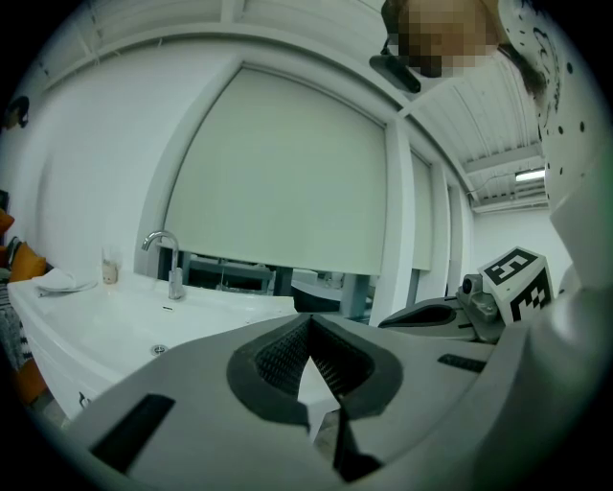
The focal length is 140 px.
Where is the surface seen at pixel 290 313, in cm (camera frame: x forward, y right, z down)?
(58.9, -8.3, 30.4)

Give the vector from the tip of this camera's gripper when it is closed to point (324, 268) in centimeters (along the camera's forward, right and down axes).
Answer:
(82.9, 8.7, 11.6)

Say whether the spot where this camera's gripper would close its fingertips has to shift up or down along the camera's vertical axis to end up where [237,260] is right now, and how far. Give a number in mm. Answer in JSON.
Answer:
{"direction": "down", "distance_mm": 41}

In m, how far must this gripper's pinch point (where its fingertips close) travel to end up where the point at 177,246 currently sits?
0.602

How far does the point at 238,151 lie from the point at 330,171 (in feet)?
2.067

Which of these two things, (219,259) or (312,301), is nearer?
(219,259)

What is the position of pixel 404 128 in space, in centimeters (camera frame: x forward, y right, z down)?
(118.6, 106.1, -129.3)

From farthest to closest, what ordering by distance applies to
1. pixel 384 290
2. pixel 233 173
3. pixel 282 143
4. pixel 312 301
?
pixel 312 301
pixel 384 290
pixel 282 143
pixel 233 173

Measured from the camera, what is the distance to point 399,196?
108.3cm

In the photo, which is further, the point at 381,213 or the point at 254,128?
the point at 381,213

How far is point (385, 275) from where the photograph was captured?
3.600 ft

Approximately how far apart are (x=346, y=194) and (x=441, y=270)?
1.564 m

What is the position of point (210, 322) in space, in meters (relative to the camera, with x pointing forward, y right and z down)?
(0.402, -0.342, 0.273)

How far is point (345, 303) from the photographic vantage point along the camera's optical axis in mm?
1478

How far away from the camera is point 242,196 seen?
759mm

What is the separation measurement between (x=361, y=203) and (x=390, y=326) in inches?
41.83

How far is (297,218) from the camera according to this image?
0.878 m

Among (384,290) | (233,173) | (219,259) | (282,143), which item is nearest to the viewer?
(233,173)

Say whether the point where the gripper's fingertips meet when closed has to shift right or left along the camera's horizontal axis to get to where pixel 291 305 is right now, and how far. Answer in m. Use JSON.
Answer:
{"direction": "left", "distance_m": 0.091}

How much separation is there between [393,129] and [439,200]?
112.6 cm

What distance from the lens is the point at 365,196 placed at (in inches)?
43.00

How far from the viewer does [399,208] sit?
3.530 ft

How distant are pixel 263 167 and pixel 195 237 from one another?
565 millimetres

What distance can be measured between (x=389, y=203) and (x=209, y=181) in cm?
136.7

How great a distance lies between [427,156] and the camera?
1.518 m

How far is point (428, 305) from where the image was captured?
5.64 inches

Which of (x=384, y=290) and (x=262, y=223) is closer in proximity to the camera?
(x=262, y=223)
